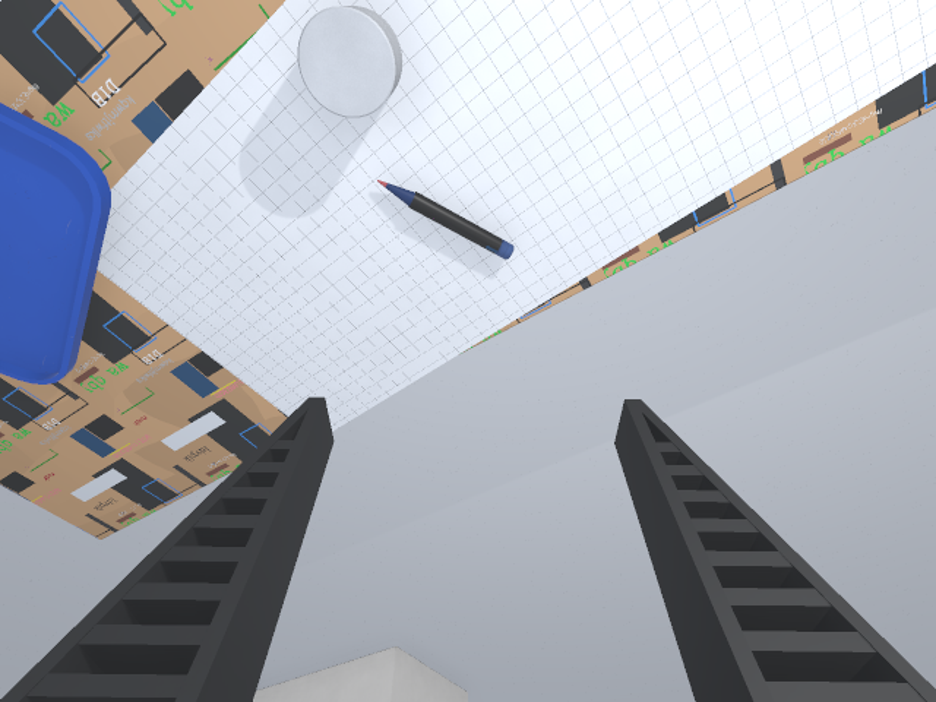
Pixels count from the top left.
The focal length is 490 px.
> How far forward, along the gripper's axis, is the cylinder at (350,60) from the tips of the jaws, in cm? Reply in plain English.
In the gripper's forward direction, the gap from the tips to the cylinder at (350,60) measures 24.7 cm.
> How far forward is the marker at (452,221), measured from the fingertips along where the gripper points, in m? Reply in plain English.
The approach-axis offset between the TCP and the marker at (452,221) is 0.282 m.
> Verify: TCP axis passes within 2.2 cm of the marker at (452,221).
No
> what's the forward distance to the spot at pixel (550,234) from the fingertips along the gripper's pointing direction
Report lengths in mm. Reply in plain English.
The approach depth from the fingertips to the spot at pixel (550,234) is about 297 mm.
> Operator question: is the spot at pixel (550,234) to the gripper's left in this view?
No
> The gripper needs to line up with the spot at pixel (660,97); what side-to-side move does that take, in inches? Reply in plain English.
The left/right gap between the gripper fingers and the spot at pixel (660,97) measures 5.1 in to the right.
